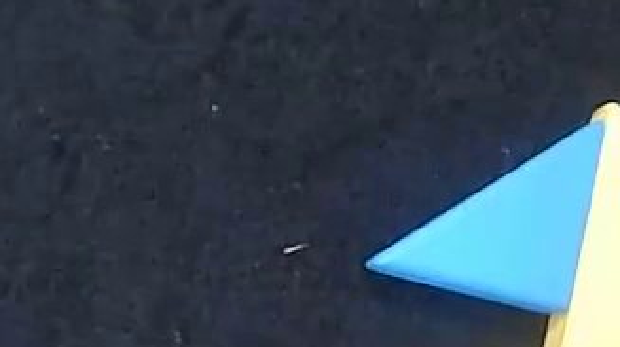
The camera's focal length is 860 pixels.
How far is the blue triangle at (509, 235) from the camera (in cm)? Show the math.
Physical size ≈ 2.4 cm
Endpoints: (481, 190), (556, 311)
Size in pixels = √((556 - 481)² + (311 - 190)²) = 142 px
Depth = focal length × physical size / size in pixels = 860 × 2.4 / 142 = 14.5 cm
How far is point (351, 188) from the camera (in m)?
0.147
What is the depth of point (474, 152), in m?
0.150
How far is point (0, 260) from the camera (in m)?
0.139
